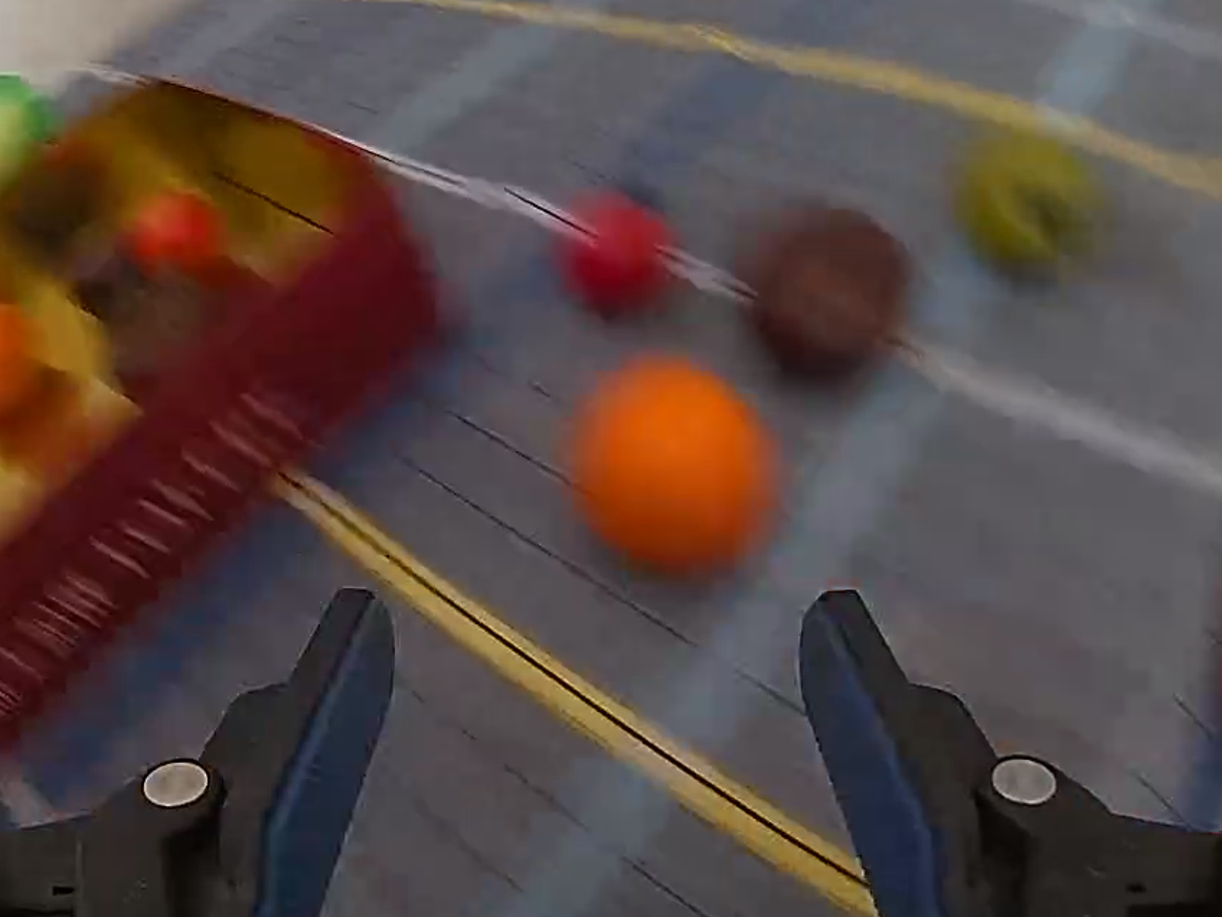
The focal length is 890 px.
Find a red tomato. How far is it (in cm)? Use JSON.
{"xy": [616, 254], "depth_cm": 21.6}
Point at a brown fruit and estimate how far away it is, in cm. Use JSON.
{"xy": [829, 286], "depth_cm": 18.9}
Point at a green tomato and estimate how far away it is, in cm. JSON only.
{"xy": [1023, 204], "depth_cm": 19.3}
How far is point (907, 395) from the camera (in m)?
0.20
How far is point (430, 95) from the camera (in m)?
0.33
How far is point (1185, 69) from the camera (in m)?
0.26
